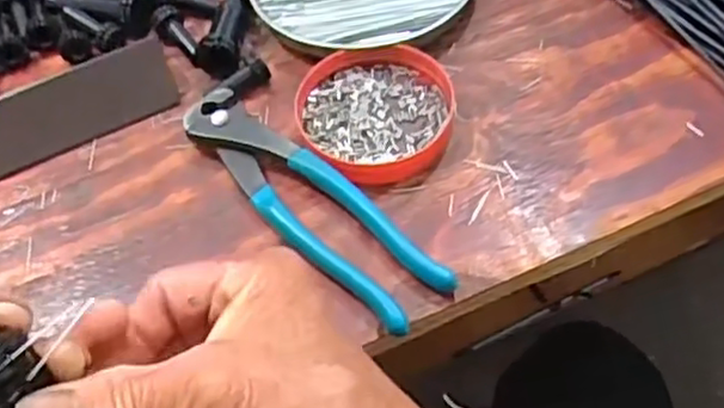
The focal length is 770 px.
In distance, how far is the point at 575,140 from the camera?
0.390 metres

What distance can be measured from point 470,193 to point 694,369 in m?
0.862

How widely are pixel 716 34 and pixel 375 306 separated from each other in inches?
9.47

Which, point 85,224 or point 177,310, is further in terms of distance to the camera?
point 85,224

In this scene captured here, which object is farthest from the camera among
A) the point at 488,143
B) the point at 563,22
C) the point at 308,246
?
the point at 563,22

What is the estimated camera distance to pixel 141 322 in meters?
0.270

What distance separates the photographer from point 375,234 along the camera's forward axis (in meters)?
0.359

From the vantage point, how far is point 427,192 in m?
0.377

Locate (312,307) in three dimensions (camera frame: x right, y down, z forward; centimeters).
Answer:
(-1.7, 3.4, 25.7)

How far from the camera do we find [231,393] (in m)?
0.224

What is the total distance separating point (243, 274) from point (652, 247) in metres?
1.023

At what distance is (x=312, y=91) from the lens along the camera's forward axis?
16.10 inches

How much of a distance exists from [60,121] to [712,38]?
354 millimetres

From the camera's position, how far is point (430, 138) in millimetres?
388

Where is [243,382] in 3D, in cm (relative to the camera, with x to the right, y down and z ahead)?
(-3.5, 5.2, 22.7)

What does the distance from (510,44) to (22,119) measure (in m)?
0.269

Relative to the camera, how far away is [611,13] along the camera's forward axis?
432 millimetres

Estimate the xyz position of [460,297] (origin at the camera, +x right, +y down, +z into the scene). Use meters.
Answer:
(0.044, 0.042, 0.348)

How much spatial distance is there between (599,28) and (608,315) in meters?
0.804

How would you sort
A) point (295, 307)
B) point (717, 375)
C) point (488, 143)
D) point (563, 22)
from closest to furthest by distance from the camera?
point (295, 307) < point (488, 143) < point (563, 22) < point (717, 375)

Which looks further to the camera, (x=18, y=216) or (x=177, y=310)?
(x=18, y=216)

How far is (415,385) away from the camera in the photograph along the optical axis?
1128 mm
